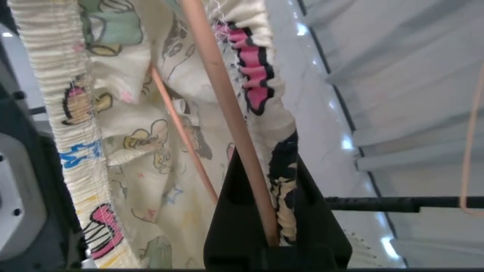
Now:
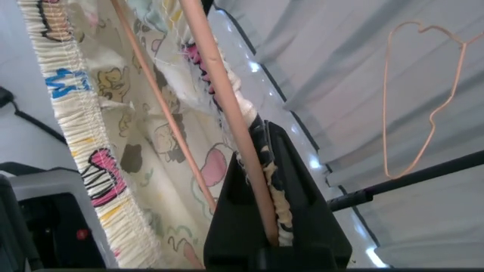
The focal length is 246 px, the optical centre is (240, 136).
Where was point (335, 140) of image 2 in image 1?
[375, 124]
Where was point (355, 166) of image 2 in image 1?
[391, 156]
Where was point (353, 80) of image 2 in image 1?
[414, 61]
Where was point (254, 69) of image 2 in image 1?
[301, 32]
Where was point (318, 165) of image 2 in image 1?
[350, 147]
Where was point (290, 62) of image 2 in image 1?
[344, 29]
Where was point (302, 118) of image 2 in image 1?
[343, 93]
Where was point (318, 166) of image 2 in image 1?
[350, 148]
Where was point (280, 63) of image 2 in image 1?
[332, 29]
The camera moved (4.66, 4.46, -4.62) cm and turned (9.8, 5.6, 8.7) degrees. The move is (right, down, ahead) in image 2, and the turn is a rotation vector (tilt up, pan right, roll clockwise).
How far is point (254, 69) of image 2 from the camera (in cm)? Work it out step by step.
Match in image 1: (301, 32)
Lens distortion: small
Without the rotation = (301, 32) rotated by (-9.8, -5.6, -8.7) degrees = (261, 74)
Shift in x = 261 - 254 = 7 px, too small to triangulate
Estimated depth: about 168.6 cm
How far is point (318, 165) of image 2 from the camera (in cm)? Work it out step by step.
Match in image 1: (350, 147)
Lens distortion: small
Without the rotation = (350, 147) rotated by (-9.8, -5.6, -8.7) degrees = (327, 174)
Shift in x = 327 - 318 = 9 px, too small to triangulate
Estimated depth: about 152.7 cm
